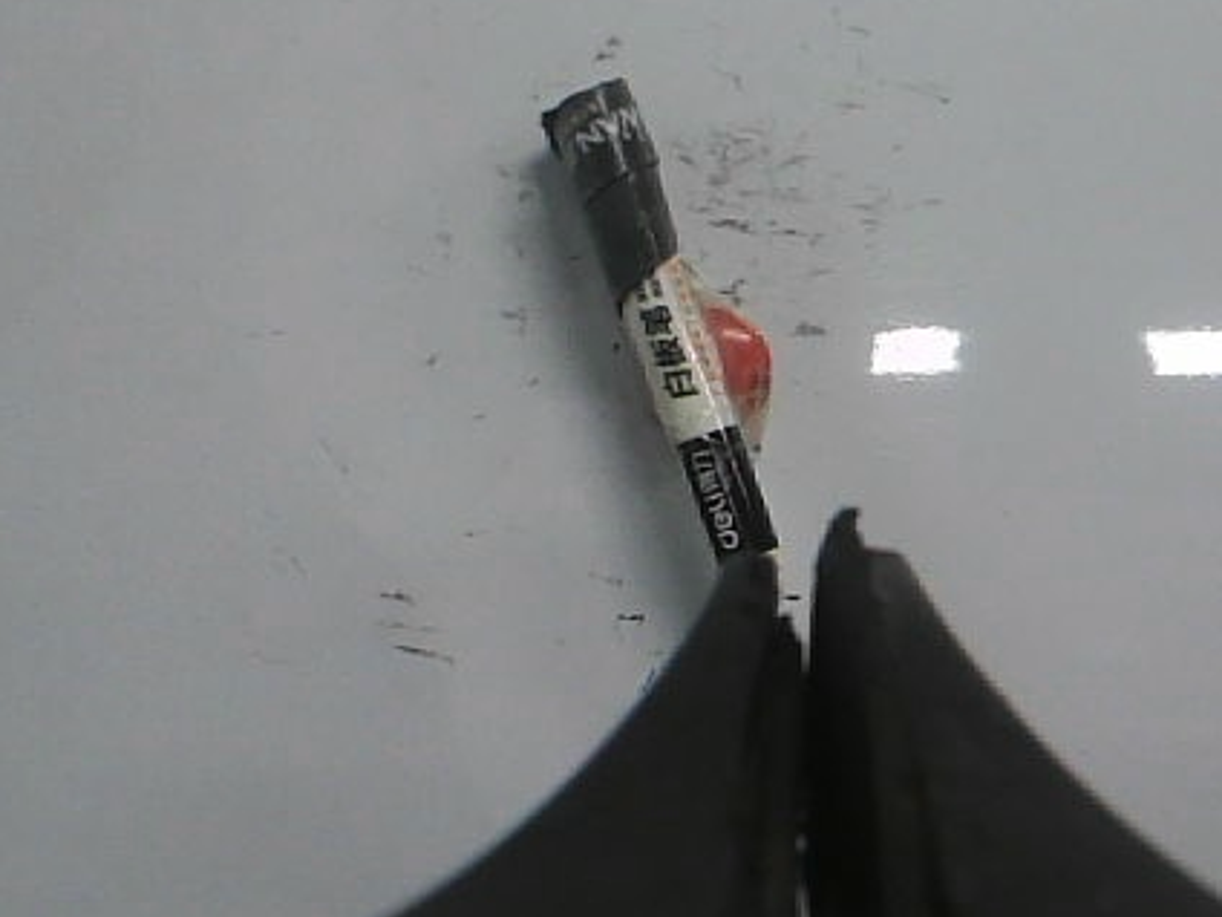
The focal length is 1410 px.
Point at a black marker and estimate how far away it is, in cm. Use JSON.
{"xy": [598, 136], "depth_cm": 30.7}
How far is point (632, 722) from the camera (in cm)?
9.2
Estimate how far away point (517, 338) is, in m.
0.331
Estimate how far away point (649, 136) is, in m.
0.318
